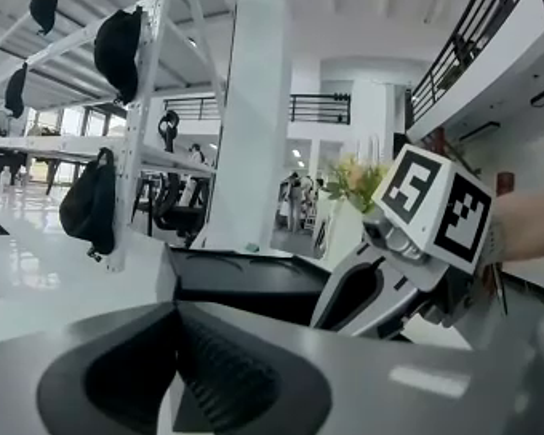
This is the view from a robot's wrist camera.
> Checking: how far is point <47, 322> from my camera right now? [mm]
184 millimetres
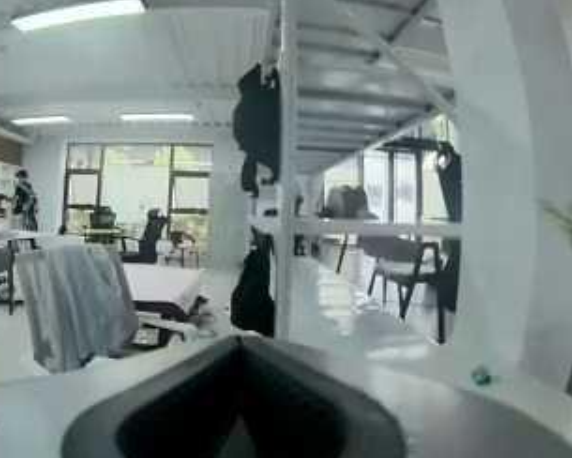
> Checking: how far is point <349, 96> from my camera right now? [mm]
886 millimetres
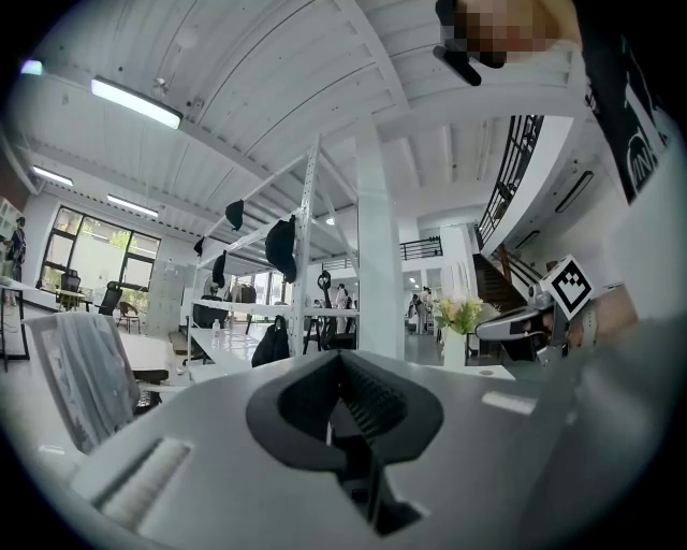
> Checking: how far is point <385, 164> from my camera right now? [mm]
1101 millimetres
